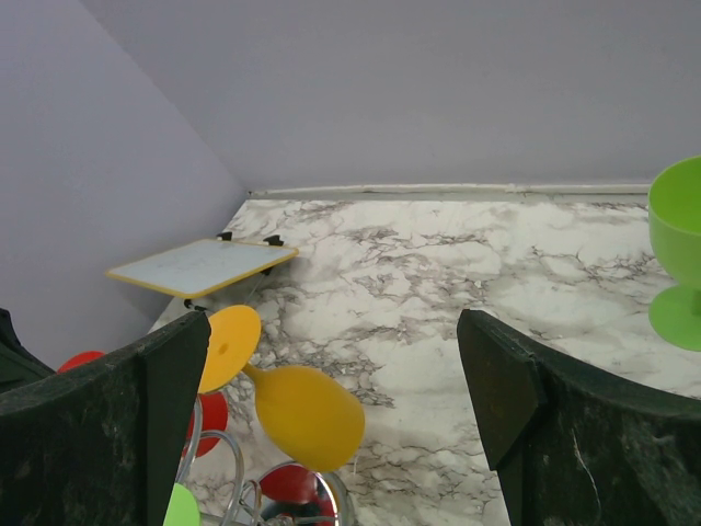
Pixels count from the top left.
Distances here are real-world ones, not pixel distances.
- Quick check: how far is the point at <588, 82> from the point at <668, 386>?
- That's roughly 12.7 in.
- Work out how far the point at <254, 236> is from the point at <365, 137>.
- roughly 12.0 in
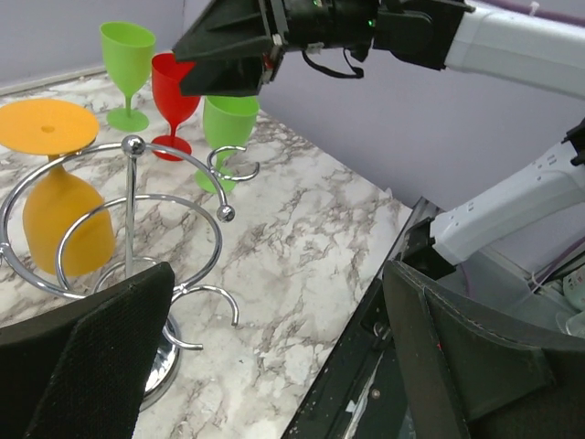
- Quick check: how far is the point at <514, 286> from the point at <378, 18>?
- That's roughly 25.3 in.
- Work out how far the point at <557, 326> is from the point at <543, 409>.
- roughly 32.1 in
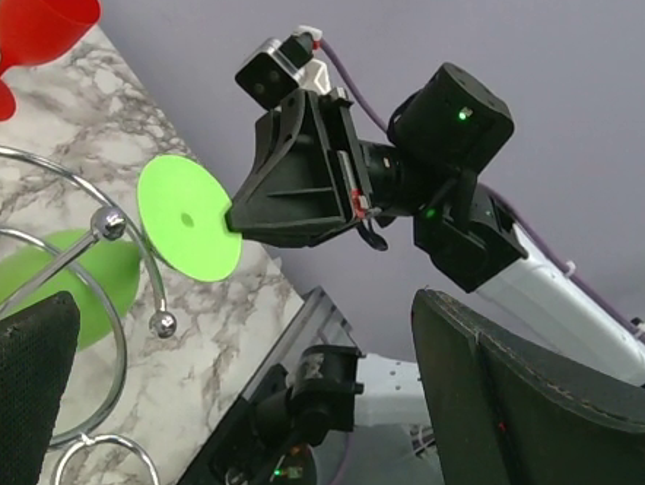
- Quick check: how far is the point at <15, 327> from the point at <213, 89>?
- That's roughly 31.7 in.
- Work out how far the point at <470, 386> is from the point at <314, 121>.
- roughly 11.7 in
